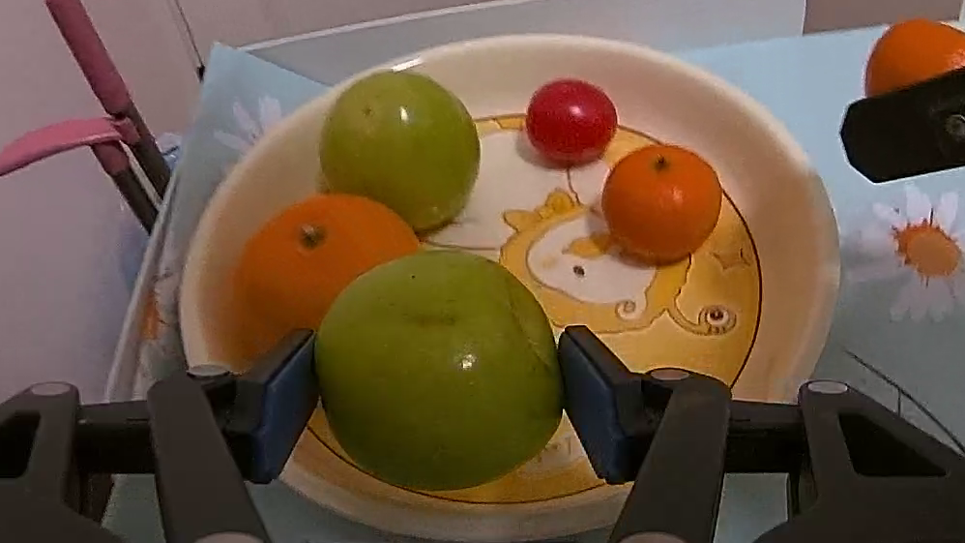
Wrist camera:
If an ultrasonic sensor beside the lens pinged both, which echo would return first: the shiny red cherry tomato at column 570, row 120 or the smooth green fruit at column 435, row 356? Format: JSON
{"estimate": "the smooth green fruit"}
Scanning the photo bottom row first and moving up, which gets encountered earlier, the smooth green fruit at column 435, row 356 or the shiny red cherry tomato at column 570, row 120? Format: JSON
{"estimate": "the smooth green fruit"}
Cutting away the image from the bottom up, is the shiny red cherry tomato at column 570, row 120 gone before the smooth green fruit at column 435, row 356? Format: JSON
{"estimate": "no"}
